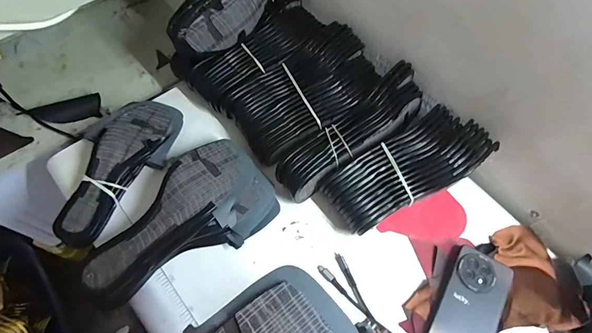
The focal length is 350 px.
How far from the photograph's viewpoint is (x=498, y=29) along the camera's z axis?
447mm

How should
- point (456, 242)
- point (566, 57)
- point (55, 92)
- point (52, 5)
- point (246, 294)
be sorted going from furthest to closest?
point (55, 92) → point (456, 242) → point (52, 5) → point (566, 57) → point (246, 294)

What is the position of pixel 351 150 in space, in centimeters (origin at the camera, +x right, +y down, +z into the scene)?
(8.1, -2.4, 52.4)

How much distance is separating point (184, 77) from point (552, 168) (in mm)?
575

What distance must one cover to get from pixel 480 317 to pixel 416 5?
44.7 centimetres

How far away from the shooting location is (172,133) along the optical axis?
559 mm

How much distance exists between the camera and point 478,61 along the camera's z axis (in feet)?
1.61

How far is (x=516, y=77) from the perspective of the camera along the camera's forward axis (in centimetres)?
45.7

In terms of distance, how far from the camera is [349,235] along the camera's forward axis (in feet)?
1.75

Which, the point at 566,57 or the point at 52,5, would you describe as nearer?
the point at 566,57

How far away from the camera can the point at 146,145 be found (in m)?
0.53

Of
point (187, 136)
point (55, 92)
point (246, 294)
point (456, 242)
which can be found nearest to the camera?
point (246, 294)

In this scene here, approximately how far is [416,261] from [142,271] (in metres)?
0.38

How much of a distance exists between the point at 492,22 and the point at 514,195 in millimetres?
287

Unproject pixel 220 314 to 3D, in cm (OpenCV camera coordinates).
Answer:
(-5.4, 10.6, 25.4)

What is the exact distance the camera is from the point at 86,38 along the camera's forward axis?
74.2 centimetres

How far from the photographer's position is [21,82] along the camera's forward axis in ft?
2.20

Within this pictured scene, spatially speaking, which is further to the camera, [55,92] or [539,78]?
[55,92]

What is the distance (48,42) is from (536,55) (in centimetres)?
86.5

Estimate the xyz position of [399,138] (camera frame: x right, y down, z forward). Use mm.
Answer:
(151, -41, 519)

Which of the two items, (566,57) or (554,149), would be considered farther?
(554,149)

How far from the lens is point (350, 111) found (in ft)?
1.75

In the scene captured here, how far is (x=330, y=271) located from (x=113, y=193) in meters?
0.34
